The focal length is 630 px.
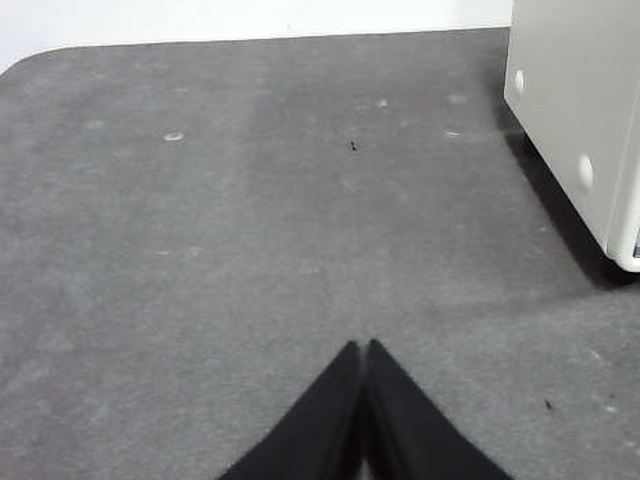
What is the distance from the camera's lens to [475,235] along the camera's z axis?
366 millimetres

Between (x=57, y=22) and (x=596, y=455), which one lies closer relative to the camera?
(x=596, y=455)

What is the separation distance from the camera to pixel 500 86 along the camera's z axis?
0.549 m

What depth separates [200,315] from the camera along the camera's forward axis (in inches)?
12.84

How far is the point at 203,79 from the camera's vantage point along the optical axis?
60.9 cm

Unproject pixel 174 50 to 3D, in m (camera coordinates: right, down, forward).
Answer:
(-0.158, -0.206, 0.690)

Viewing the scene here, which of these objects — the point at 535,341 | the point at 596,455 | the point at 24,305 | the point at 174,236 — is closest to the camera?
the point at 596,455

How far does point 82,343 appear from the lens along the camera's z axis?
31.6cm

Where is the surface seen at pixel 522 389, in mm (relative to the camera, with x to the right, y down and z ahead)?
(87, 64, 269)

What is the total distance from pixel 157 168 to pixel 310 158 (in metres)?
0.110

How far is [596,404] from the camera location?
0.852 feet

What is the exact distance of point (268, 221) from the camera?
1.292ft

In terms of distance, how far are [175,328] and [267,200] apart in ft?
0.404

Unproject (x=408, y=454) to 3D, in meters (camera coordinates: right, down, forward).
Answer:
(0.011, 0.027, 0.081)

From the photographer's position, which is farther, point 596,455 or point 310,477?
point 596,455

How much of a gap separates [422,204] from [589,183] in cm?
11.5

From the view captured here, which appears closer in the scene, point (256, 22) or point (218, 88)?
point (218, 88)

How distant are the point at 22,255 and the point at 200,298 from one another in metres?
0.120

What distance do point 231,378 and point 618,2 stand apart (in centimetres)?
23.6

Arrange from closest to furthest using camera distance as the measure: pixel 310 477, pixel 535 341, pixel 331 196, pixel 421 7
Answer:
1. pixel 310 477
2. pixel 535 341
3. pixel 331 196
4. pixel 421 7

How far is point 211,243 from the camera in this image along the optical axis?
37.8cm

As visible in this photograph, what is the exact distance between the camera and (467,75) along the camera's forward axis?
22.72 inches

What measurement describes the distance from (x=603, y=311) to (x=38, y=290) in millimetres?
293
